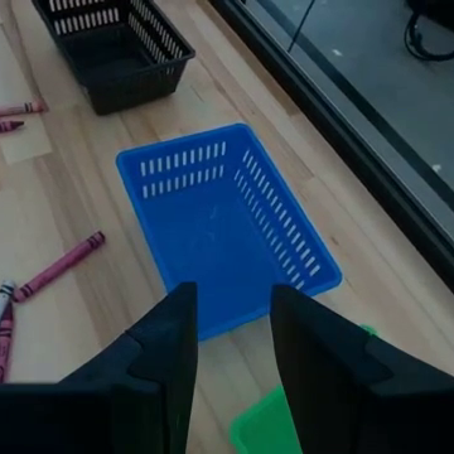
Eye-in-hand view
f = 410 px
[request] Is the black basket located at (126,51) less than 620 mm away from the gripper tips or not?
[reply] Yes
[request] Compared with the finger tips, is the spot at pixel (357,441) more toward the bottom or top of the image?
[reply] Bottom
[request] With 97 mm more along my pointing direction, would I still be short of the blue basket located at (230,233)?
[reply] Yes
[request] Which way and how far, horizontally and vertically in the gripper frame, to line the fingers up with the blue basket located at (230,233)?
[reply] 15 mm to the right; 70 mm down
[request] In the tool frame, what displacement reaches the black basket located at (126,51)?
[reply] 92 mm to the left; 81 mm up; 401 mm forward
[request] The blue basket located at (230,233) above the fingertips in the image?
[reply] Yes
